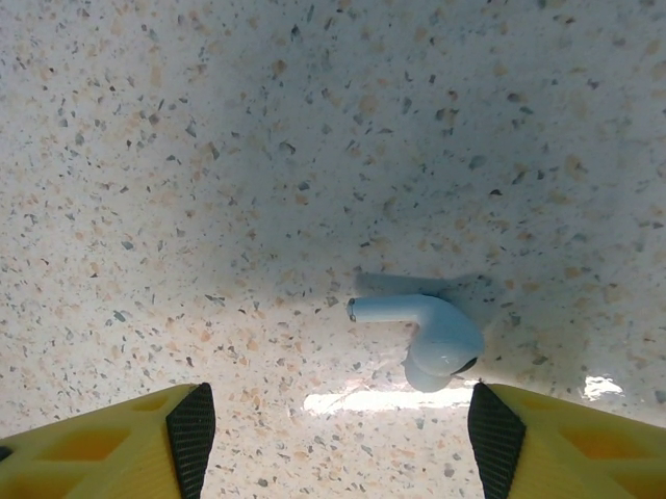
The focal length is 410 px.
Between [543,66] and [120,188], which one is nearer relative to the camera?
[543,66]

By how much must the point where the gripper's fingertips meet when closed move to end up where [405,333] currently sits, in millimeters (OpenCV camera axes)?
(17, -14, 14)

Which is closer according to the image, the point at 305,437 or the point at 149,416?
the point at 149,416

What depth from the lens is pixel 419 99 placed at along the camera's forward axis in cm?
9.2

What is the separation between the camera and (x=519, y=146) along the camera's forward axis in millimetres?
88

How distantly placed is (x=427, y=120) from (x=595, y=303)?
5.6 centimetres

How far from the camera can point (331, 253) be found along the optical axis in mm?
108

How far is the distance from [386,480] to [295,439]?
0.030 metres

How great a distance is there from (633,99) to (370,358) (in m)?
0.084

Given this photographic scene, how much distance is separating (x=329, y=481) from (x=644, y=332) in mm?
97

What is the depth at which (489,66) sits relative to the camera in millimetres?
86

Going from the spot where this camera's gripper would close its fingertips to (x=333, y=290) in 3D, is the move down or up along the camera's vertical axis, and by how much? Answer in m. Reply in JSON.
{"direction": "up", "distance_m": 0.025}

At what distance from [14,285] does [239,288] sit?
0.096 metres

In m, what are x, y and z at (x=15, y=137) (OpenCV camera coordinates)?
(-0.104, -0.038, 0.132)

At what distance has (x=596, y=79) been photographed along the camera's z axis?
81 mm

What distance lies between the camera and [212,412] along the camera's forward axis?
0.094m

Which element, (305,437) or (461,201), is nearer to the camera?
(461,201)

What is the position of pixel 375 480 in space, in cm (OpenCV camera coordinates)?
(1.2, 6.9, 12.2)

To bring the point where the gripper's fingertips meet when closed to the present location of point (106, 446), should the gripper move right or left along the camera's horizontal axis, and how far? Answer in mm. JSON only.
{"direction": "left", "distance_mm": 42}

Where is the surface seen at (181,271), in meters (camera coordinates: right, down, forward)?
(-0.047, 0.006, 0.124)

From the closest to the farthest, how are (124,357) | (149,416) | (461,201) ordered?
(149,416) < (461,201) < (124,357)

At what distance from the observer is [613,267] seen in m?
0.088

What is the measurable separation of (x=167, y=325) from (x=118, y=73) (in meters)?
0.077

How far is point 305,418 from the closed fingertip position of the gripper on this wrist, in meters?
0.036

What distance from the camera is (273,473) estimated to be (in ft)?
0.439

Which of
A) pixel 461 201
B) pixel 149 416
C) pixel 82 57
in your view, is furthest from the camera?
pixel 82 57

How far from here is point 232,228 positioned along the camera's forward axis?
115 mm
